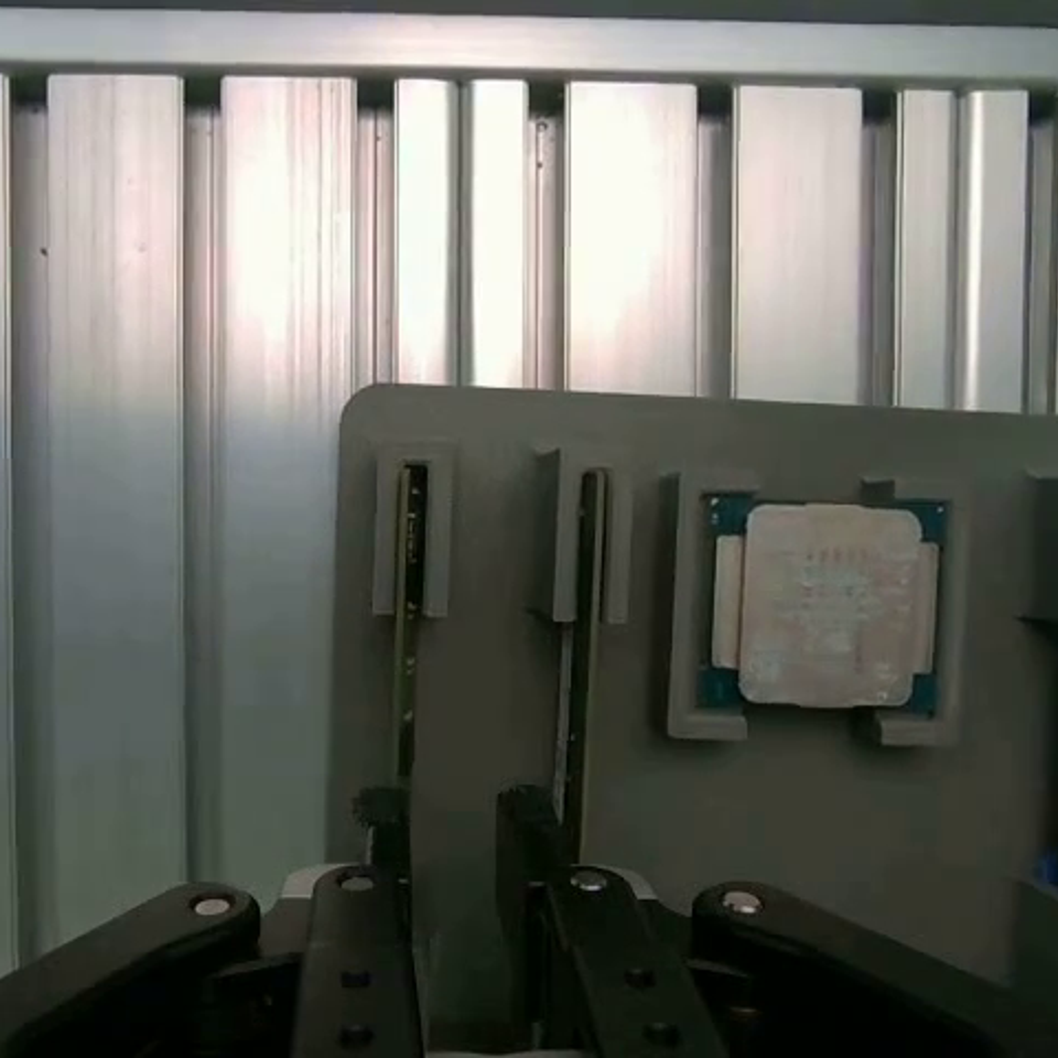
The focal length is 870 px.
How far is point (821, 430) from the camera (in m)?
0.198
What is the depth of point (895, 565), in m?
0.185
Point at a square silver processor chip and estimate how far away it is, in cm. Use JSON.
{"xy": [836, 571], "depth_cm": 18.4}
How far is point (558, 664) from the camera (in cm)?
19.5
